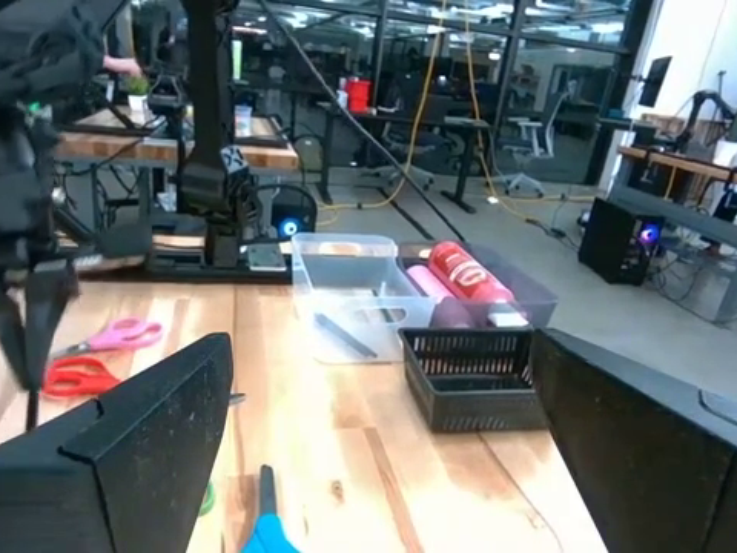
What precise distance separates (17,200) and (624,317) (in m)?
3.23

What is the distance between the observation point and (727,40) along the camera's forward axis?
412.5cm

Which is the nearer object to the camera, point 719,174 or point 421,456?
point 421,456

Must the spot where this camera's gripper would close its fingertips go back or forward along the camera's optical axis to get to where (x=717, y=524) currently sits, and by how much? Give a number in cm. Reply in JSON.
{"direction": "back", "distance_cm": 4.2}

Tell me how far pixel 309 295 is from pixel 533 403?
24.2cm

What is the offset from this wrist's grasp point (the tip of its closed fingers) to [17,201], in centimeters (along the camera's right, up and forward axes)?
(-22.3, 6.4, 19.0)

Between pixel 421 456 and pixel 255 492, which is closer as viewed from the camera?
pixel 255 492

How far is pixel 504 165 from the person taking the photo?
5.00 m

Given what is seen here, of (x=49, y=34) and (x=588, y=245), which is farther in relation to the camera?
(x=588, y=245)

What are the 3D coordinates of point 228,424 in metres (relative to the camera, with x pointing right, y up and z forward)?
(-0.120, -0.126, 0.423)

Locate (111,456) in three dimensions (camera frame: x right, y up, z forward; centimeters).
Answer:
(-3.3, -2.3, 6.2)

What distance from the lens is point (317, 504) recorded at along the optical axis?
36.0 cm

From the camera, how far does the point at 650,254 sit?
351.3 cm

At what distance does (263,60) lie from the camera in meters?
3.85

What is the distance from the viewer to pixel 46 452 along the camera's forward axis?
5.9 centimetres

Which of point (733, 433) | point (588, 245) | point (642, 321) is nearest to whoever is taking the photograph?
point (733, 433)

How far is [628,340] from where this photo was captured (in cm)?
273.7

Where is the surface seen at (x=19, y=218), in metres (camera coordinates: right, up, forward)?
(-0.220, 0.036, 0.305)

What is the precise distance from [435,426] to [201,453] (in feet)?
1.23

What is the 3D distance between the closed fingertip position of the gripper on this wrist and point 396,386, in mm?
412

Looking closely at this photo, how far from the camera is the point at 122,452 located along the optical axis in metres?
0.07

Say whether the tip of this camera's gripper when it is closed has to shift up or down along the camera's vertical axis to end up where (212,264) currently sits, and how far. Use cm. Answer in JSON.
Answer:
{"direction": "up", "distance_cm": 3.4}

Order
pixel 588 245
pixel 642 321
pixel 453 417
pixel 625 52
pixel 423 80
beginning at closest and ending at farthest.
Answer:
pixel 453 417
pixel 642 321
pixel 588 245
pixel 423 80
pixel 625 52

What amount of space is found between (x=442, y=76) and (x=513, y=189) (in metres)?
1.48

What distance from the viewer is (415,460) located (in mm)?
416

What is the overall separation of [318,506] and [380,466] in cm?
6.5

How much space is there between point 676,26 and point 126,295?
17.399 ft
